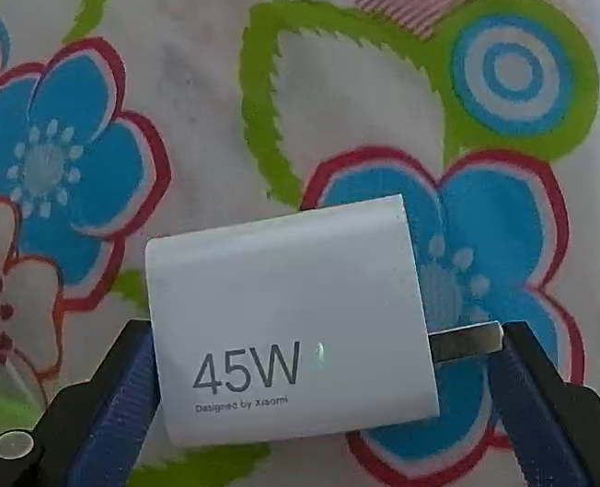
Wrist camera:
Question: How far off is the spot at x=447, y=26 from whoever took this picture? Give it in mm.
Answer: 143 mm

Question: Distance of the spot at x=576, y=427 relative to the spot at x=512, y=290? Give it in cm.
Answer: 5.6 cm

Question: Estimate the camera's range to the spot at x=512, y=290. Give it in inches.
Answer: 5.1 in

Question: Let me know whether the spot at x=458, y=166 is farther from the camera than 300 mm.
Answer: No

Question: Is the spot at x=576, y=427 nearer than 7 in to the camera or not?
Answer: Yes

